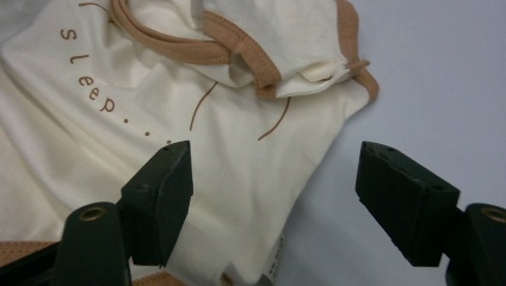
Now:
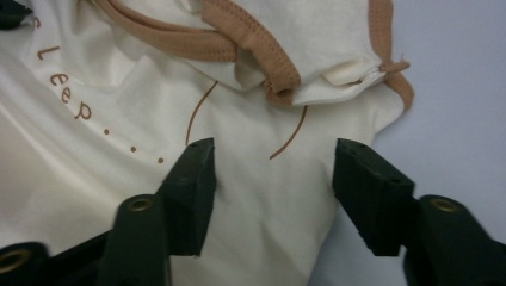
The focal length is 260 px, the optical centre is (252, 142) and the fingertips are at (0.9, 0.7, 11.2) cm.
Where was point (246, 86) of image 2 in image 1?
[239, 84]
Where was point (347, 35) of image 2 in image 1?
[320, 41]
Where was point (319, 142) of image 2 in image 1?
[299, 127]
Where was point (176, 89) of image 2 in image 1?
[183, 89]
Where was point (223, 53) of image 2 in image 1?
[219, 57]
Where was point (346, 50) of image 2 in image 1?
[319, 53]
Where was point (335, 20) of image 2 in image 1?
[310, 31]
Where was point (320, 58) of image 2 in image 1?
[297, 60]
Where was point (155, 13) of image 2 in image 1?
[167, 30]
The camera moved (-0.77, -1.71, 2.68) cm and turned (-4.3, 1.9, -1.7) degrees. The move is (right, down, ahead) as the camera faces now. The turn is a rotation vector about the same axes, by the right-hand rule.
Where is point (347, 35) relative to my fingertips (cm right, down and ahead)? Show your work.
Match in image 1: (320, 41)
Lens distortion: small
Corrected for the turn = (320, 41) rotated by (4.3, -1.9, 1.7) degrees = (316, 21)
Shift in x = 316 - 347 = -31 px
Pixels from centre = 316 - 252 = 64 px
Depth = (focal length * move right - pixels from centre * move ahead) / shift = (260 * (-0.77) - 64 * 2.68) / (-31) = (-200.2 - 171.52) / (-31) = -371.72 / (-31) = 12.0 cm
Right of the camera = (x - centre x) * depth / focal length = (347 - 252) * 12.0 / 260 = 4.4 cm
Down from the camera = (y - centre y) * depth / focal length = (35 - 142) * 12.0 / 260 = -4.9 cm
From the fingertips = (right, down, depth) - fingertips = (4.4, -4.9, 12.0) - (0.9, 0.7, 11.2) = (3.5, -5.6, 0.8) cm
Between the fingers? no
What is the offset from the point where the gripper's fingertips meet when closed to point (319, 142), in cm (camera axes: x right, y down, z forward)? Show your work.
Match in image 1: (299, 127)
Lens distortion: small
Corrected for the turn = (299, 127) rotated by (4.3, -1.9, 1.7) degrees = (291, 109)
Shift in y = 109 - 142 = -33 px
Pixels from centre = 109 - 142 = -33 px
Depth = (focal length * move down - pixels from centre * move ahead) / shift = (260 * (-1.71) - (-33) * 2.68) / (-33) = (-444.6 - (-88.44)) / (-33) = -356.16 / (-33) = 10.8 cm
Right of the camera = (x - centre x) * depth / focal length = (319 - 252) * 10.8 / 260 = 2.8 cm
Down from the camera = (y - centre y) * depth / focal length = (142 - 142) * 10.8 / 260 = 0.0 cm
From the fingertips = (right, down, depth) - fingertips = (2.8, 0.0, 10.8) - (0.9, 0.7, 11.2) = (1.9, -0.7, -0.4) cm
Between the fingers? yes
